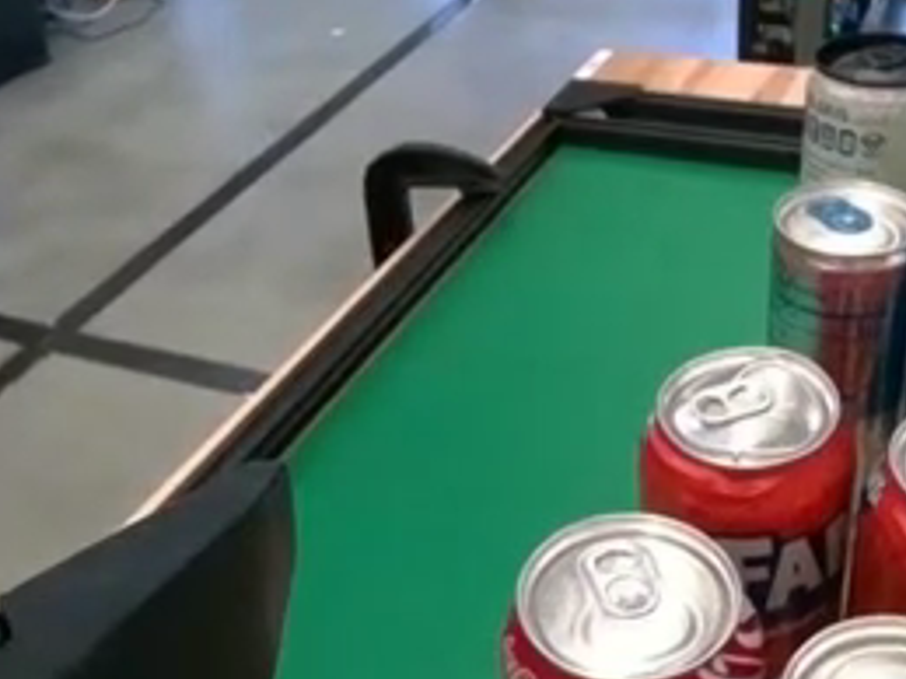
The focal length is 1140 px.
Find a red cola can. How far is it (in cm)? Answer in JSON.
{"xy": [750, 446], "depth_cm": 31.7}
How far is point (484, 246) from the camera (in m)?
0.76
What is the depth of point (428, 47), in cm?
354.8
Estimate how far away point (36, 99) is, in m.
3.54
